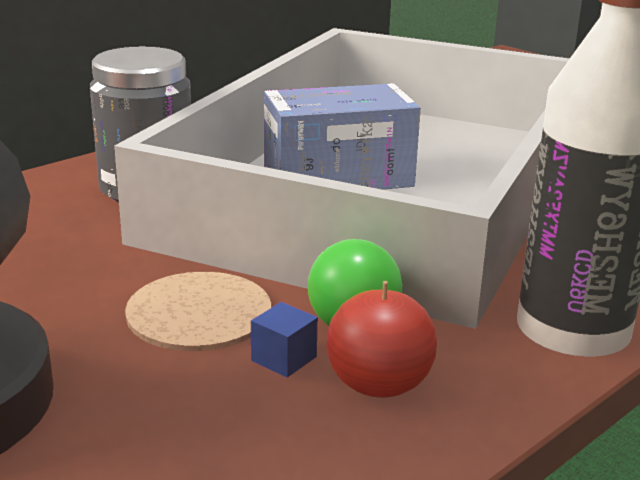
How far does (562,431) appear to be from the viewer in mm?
484

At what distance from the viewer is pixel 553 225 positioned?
52.2 cm

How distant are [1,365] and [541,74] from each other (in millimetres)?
583

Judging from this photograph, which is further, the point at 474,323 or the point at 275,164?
the point at 275,164

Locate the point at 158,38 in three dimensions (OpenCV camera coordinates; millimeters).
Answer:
(-188, -234, 1074)

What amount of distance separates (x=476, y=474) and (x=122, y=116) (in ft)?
1.254

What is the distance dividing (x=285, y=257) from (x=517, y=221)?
16.2 cm

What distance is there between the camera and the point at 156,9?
105.9 cm

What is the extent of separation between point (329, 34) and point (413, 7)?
434.7 centimetres

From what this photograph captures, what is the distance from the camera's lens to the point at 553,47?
2102 mm

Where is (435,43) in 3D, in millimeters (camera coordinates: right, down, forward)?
(112, -190, 896)

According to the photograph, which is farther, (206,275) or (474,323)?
(206,275)

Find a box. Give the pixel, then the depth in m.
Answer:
(344, 134), 0.723 m

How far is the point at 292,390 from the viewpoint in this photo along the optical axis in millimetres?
508

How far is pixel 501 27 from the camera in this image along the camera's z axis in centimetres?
219.0

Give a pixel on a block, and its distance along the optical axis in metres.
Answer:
(284, 339), 0.509 metres

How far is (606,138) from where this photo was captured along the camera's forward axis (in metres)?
0.486

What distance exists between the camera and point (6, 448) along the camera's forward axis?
0.451 m

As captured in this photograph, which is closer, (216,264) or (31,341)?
(31,341)
